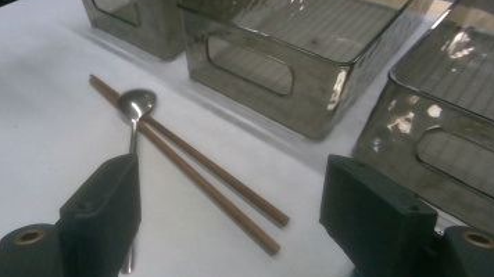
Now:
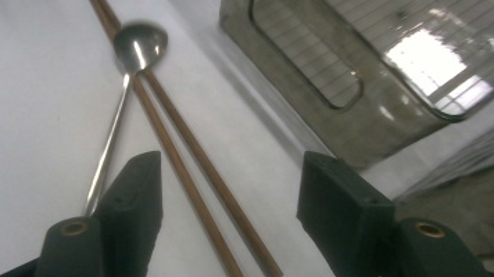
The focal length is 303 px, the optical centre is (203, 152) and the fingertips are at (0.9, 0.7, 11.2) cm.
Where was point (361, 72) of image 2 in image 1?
[289, 63]
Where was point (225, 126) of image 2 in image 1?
[214, 136]
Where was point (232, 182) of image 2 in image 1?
[231, 169]
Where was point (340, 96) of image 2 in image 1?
[284, 87]
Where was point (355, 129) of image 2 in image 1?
[301, 104]
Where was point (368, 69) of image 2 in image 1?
[293, 60]
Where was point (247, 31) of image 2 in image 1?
[211, 73]
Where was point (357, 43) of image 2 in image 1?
[283, 47]
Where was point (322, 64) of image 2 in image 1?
[267, 73]
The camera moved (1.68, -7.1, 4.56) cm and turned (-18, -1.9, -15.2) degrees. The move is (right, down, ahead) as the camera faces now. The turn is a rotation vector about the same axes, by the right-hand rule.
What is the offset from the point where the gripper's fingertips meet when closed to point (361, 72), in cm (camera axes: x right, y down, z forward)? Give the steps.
In image 1: (289, 63)
Lens distortion: small
Corrected for the turn = (289, 63) rotated by (18, 1.9, 15.2) degrees = (351, -22)
Disparity in y = -22 - 72 = -94 px
Pixels from centre = -22 - 152 = -174 px
Depth = (focal length · move down - pixels from centre · move ahead) / disparity = (303 · (-7.1) - (-174) · 4.56) / (-94) = (-2151.3 - (-793.44)) / (-94) = -1357.86 / (-94) = 14.4 cm
Right of the camera = (x - centre x) · depth / focal length = (361 - 203) · 14.4 / 303 = 7.5 cm
Down from the camera = (y - centre y) · depth / focal length = (72 - 152) · 14.4 / 303 = -3.8 cm
Offset = (right, down, depth) - fingertips = (7.5, -3.8, 14.4) - (0.9, 0.7, 11.2) = (6.6, -4.5, 3.2) cm
Between the fingers? no
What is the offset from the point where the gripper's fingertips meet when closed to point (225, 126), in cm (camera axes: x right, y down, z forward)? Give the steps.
In image 1: (214, 136)
Lens distortion: small
Corrected for the turn = (214, 136) rotated by (18, 1.9, 15.2) degrees = (242, 42)
Disparity in y = 42 - 126 = -84 px
Pixels from centre = 42 - 152 = -110 px
Depth = (focal length · move down - pixels from centre · move ahead) / disparity = (303 · (-7.1) - (-110) · 4.56) / (-84) = (-2151.3 - (-501.6)) / (-84) = -1649.7 / (-84) = 19.6 cm
Right of the camera = (x - centre x) · depth / focal length = (225 - 203) · 19.6 / 303 = 1.4 cm
Down from the camera = (y - centre y) · depth / focal length = (126 - 152) · 19.6 / 303 = -1.7 cm
Offset = (right, down, depth) - fingertips = (1.4, -1.7, 19.6) - (0.9, 0.7, 11.2) = (0.5, -2.4, 8.4) cm
Between the fingers? no
